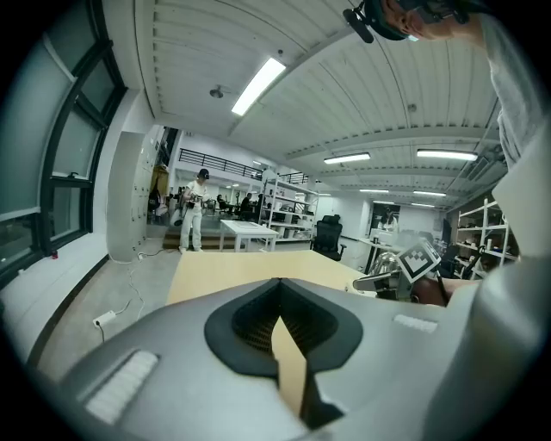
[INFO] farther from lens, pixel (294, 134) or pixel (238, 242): Pixel (294, 134)
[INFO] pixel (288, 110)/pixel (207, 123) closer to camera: Pixel (288, 110)
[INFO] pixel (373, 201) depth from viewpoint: 473 centimetres
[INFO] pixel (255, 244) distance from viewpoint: 341 centimetres
